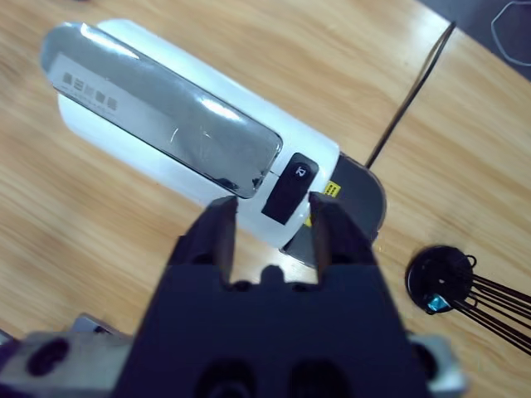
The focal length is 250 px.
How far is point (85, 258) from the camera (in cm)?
38.3
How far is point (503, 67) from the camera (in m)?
0.38
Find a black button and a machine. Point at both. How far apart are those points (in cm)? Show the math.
Black button: pixel (289, 187), depth ≈ 16.5 cm
Machine: pixel (166, 108), depth ≈ 16.1 cm
Difference across the image ≈ 9.6 cm
Depth difference = 16.5 − 16.1 = 0.4 cm
Straight-line distance = √(difference across the image² + depth difference²) = √(9.6² + 0.4²) = 9.6 cm
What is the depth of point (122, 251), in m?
0.38
